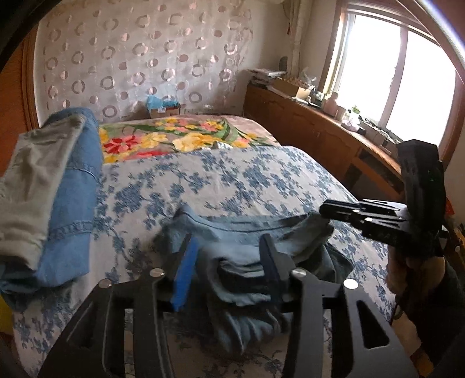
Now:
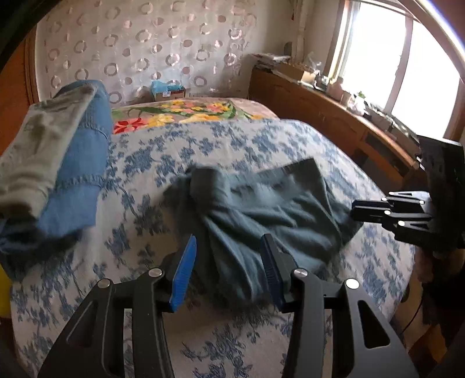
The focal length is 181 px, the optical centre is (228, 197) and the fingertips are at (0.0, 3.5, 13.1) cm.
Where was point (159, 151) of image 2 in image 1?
[149, 188]
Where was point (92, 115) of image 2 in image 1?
[79, 153]
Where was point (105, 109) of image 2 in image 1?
[94, 142]
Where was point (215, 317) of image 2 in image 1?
[204, 359]
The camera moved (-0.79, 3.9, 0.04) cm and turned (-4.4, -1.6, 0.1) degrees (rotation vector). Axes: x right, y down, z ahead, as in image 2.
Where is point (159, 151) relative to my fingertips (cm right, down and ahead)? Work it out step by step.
Same point in image 1: (149, 188)
Lens distortion: too large to triangulate
Estimated depth: about 27.0 cm
Right of the camera: about -11.0 cm
Down from the camera: about -7.3 cm
From the fingertips = (right, down, depth) - fingertips = (-11.0, -7.3, 27.0) - (0.0, 3.5, 13.1) = (-11.0, -10.8, 13.9) cm
Would the fingertips close on that exact spot? no
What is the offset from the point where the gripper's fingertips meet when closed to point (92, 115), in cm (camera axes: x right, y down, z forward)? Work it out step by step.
Same point in image 1: (79, 153)
Lens distortion: too large to triangulate
Estimated depth: about 17.0 cm
Right of the camera: about -18.1 cm
Down from the camera: about -10.9 cm
From the fingertips = (right, down, depth) - fingertips = (-18.1, -10.9, 17.0) - (0.0, 3.5, 13.1) = (-18.1, -14.4, 3.9) cm
Would the fingertips close on that exact spot? no
